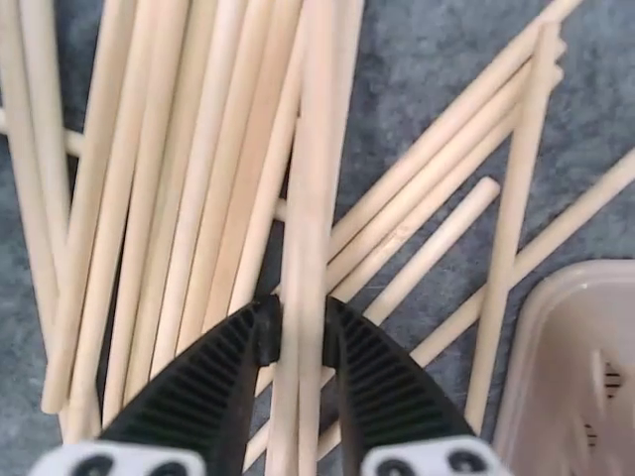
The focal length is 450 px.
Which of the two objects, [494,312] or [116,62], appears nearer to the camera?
[116,62]

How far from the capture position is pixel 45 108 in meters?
0.097

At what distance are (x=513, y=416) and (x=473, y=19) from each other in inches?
4.42

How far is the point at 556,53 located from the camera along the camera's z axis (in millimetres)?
96

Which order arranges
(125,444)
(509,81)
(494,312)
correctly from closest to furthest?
(125,444) → (509,81) → (494,312)

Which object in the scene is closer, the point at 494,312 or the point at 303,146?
the point at 303,146

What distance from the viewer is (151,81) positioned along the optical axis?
0.093 meters

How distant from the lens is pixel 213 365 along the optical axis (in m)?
0.098

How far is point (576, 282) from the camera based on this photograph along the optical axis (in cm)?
12.0

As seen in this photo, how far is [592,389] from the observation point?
10.2cm

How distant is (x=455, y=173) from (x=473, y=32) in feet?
0.100

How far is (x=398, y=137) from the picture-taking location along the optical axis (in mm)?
106

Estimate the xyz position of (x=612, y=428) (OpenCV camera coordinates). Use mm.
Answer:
(60, 40, 94)

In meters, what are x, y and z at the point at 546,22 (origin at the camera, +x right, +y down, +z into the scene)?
(0.046, -0.046, 0.095)

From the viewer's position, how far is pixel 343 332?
0.108 meters

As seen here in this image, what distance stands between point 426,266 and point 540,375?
46 millimetres

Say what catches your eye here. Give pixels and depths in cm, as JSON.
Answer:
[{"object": "held sticks", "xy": [309, 149], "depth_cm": 9.4}]

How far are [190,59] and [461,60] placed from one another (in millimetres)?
58
